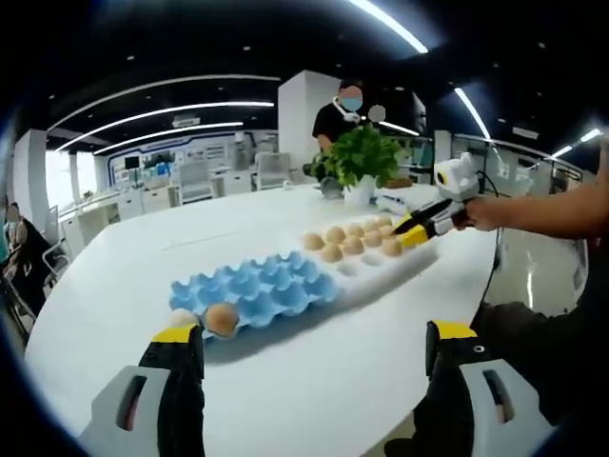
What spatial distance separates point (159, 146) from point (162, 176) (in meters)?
4.148

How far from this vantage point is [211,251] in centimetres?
44.7

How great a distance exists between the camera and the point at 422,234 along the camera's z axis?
30.0cm

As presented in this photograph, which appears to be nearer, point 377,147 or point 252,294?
point 252,294

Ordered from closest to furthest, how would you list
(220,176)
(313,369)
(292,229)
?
(313,369) → (292,229) → (220,176)

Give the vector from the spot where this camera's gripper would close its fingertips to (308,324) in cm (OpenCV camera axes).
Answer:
(0.0, 7.3, 12.6)

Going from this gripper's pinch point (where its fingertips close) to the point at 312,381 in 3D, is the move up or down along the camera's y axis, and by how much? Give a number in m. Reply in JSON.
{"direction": "down", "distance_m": 0.106}

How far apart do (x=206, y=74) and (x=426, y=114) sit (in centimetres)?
367.8

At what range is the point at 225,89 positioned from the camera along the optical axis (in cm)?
329.8

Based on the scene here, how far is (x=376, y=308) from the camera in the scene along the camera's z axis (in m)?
0.273

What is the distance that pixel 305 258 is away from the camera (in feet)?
1.172

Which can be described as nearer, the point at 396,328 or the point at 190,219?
the point at 396,328

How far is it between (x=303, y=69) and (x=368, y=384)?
4105 millimetres

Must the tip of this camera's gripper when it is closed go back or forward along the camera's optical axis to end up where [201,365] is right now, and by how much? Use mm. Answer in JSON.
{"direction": "back", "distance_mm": 50}

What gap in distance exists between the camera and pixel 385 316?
25.5 cm

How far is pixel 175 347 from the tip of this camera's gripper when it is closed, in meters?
0.084

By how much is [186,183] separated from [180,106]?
3.033 metres

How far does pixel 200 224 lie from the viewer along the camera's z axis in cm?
64.2

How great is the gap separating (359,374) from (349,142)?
74.8 cm

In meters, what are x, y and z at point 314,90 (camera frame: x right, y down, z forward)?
(0.061, -2.478, 2.923)

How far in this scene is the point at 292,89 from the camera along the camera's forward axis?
122.89 inches

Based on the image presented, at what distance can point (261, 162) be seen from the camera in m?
2.706

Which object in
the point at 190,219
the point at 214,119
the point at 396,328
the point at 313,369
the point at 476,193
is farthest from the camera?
the point at 214,119

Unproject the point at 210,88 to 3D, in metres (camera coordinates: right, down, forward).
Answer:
(-2.118, -3.038, 3.061)

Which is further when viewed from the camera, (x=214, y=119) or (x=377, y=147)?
(x=214, y=119)

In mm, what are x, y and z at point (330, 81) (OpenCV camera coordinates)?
(365, -2797, 2979)

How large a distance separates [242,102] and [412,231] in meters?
5.381
